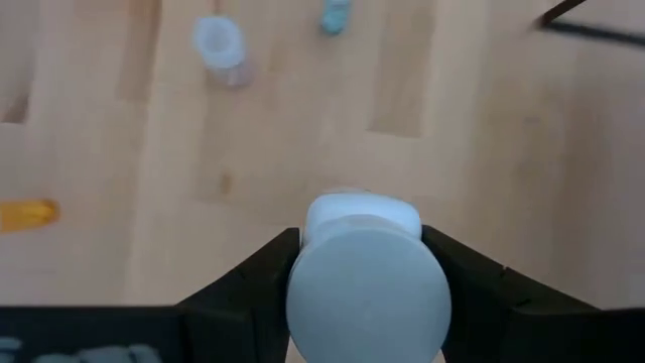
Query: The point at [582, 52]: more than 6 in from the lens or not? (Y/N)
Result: Y.
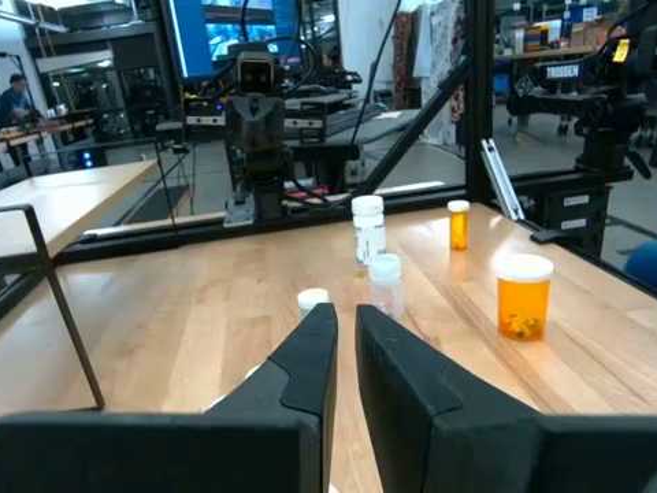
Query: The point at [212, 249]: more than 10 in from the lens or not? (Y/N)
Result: Y.
